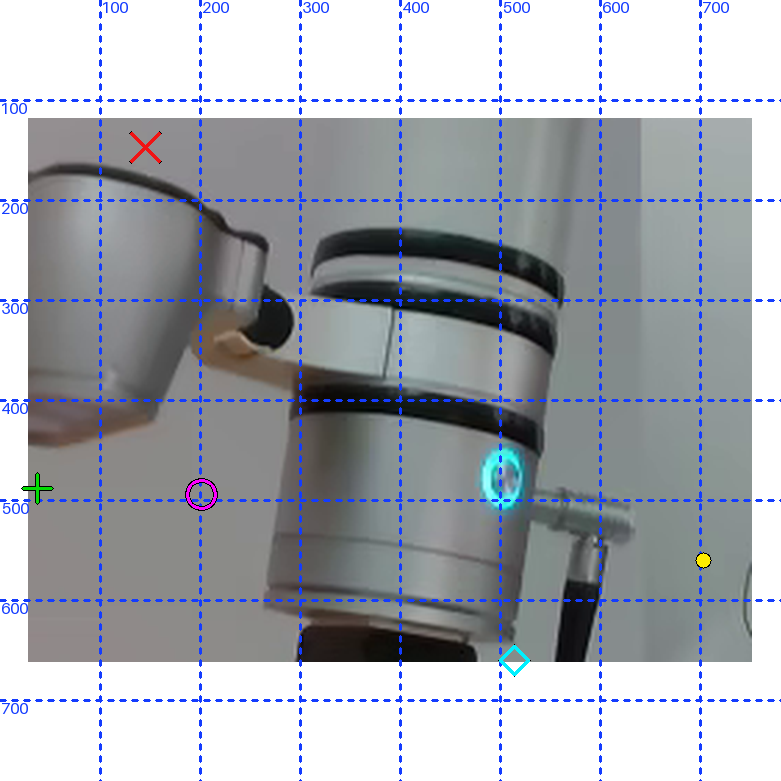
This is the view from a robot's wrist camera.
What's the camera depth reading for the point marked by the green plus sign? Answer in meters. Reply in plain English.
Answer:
Looks like 0.826 m.
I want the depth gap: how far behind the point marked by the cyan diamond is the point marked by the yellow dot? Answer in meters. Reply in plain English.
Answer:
1.443 m more distance.
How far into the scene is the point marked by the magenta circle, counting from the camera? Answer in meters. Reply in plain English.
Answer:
0.815 m from the camera.
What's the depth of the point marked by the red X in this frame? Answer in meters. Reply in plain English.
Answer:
0.811 m from the camera.
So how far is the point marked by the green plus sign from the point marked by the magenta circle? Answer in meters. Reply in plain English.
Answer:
approx 0.081 m
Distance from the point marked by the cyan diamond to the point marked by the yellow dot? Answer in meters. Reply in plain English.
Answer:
Estimated: 1.490 m.
